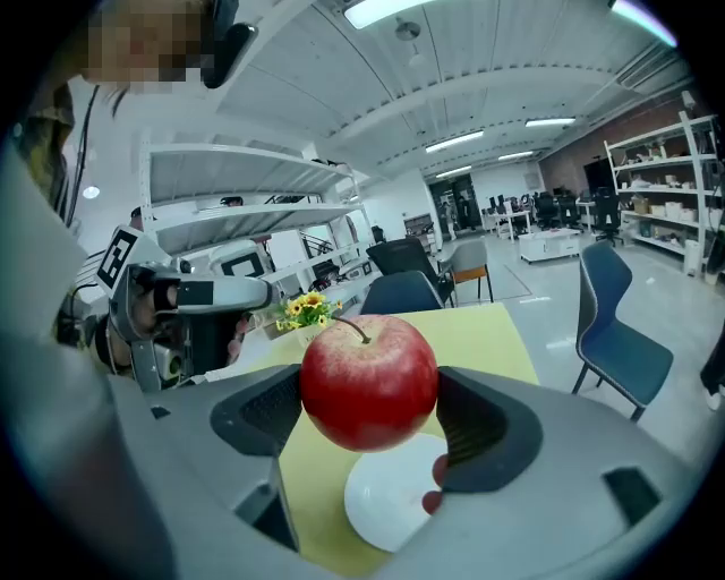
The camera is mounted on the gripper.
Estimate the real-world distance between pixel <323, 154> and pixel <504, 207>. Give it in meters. It's about 4.302 meters.
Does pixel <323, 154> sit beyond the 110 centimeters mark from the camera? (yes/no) Yes.
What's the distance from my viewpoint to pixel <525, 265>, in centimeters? 219.6 centimeters.
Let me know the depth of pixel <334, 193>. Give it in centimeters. 227.0 centimeters or so.
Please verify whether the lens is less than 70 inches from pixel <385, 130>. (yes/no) No.
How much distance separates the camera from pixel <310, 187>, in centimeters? Roughly 188.1 centimeters from the viewpoint.
